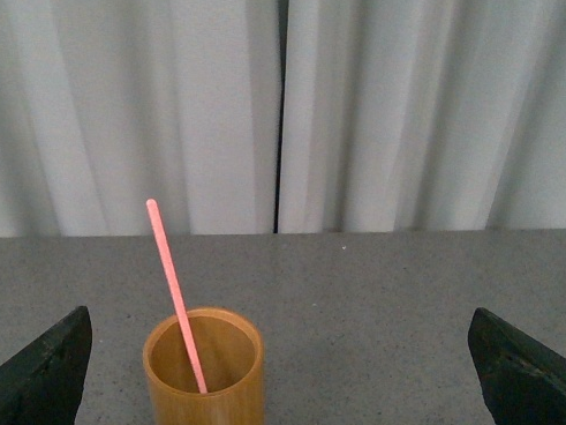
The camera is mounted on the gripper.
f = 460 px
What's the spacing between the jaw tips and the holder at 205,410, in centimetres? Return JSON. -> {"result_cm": 20.1}
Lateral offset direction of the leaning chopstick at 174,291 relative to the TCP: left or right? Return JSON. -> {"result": "left"}
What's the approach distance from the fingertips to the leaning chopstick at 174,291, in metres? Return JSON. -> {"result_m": 0.180}
